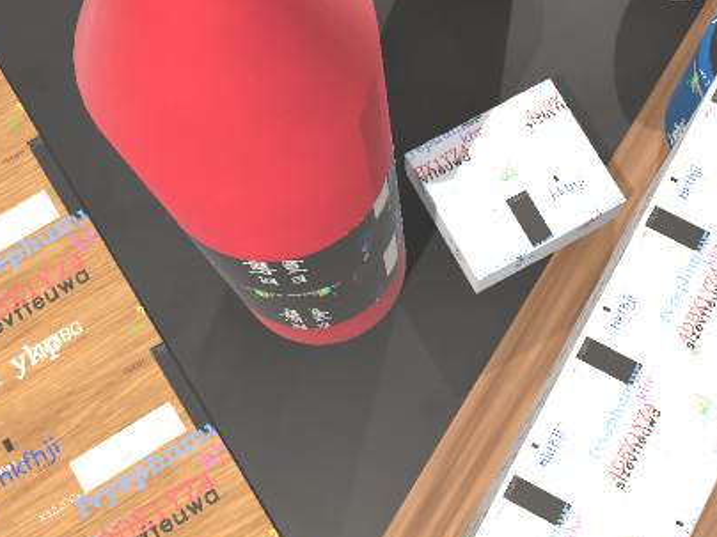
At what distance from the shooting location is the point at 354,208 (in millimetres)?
338

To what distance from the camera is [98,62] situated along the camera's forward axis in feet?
0.887

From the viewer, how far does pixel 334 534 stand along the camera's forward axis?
1.565ft

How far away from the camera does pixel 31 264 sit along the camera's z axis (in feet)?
3.996

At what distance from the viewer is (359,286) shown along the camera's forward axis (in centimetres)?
42.2
